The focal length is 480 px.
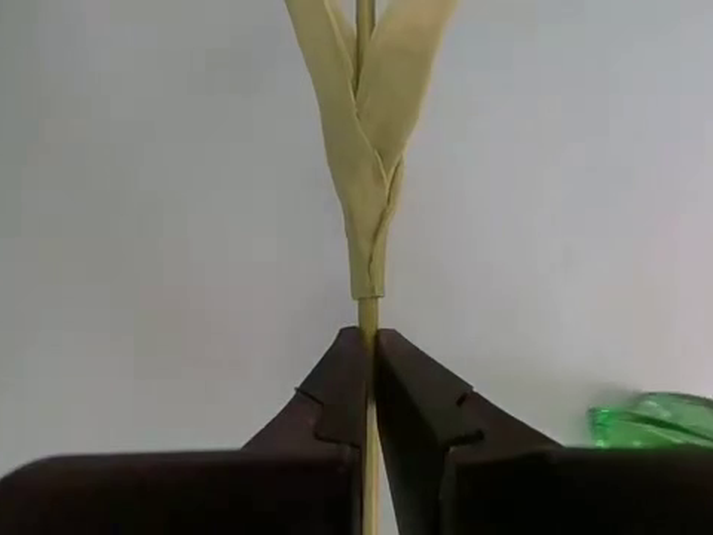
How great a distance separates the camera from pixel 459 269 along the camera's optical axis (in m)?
0.260

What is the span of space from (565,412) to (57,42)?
0.339m

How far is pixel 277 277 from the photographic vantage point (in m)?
0.243

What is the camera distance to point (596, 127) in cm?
30.2

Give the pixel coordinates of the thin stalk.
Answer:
[364,320]

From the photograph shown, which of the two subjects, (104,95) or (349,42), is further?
(104,95)

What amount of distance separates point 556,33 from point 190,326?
29.2 cm

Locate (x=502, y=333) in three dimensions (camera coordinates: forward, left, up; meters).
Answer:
(0.253, -0.075, -0.034)

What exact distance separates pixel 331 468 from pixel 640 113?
348mm

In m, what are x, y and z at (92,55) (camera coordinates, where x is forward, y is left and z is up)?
(0.263, 0.149, 0.120)

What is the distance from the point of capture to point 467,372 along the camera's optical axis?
0.244 m

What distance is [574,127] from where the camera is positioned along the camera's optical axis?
30.0 cm

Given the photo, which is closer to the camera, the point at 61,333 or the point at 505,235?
the point at 61,333

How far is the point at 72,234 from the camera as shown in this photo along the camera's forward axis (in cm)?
23.3

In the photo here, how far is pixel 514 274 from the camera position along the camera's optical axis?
10.40 inches

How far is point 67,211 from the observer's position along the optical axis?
235 millimetres

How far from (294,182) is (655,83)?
0.245 meters

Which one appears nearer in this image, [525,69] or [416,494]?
[416,494]
